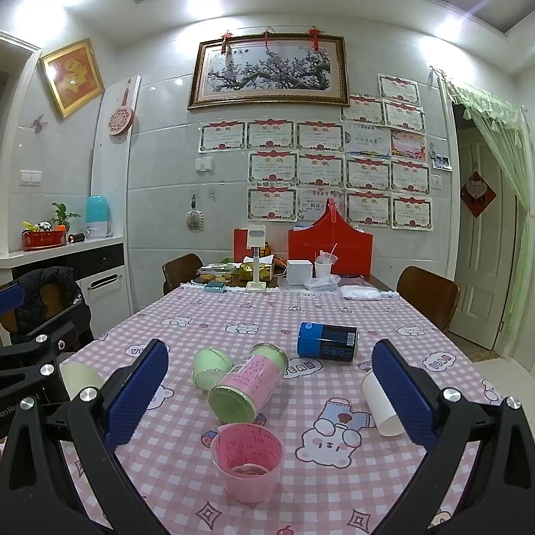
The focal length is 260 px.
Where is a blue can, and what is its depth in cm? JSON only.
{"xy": [327, 341], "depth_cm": 44.4}
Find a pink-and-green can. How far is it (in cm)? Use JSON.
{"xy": [247, 386], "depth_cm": 29.1}
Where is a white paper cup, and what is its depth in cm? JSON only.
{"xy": [380, 405], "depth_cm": 26.8}
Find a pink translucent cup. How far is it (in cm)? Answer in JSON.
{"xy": [249, 458], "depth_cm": 22.4}
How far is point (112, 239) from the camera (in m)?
1.381
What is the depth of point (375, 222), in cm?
134.5
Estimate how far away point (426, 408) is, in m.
0.064
